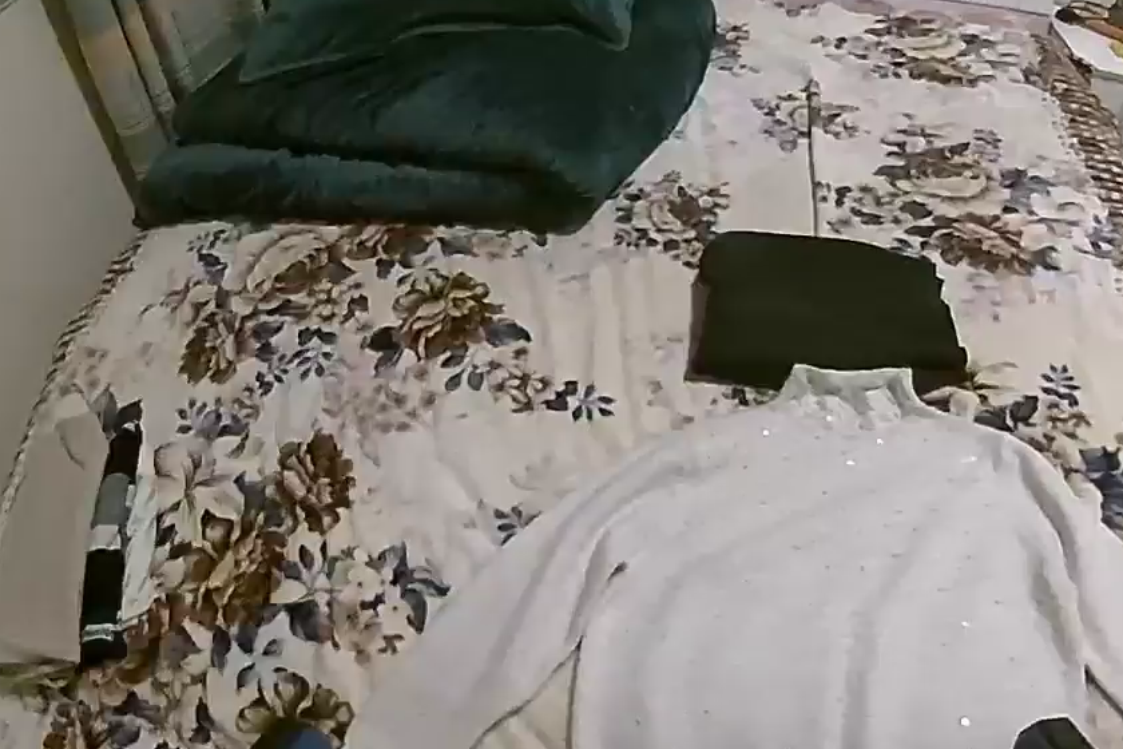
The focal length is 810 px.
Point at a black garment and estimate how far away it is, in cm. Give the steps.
Pixel: (777, 302)
Endpoints: (696, 304), (953, 325)
Span in the image = sqrt((953 - 696)**2 + (325 - 304)**2) = 258 px
Actual span ~ 30.4 cm
Depth = focal length * actual span / span in the image = 810 * 30.4 / 258 = 95.4 cm
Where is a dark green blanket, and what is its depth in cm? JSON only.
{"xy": [495, 129], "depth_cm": 102.2}
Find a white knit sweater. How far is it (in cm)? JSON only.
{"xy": [821, 605], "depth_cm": 74.4}
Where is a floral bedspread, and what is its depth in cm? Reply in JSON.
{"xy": [361, 405], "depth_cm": 91.0}
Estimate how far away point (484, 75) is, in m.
1.065
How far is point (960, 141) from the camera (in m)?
1.211
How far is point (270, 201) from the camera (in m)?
1.099
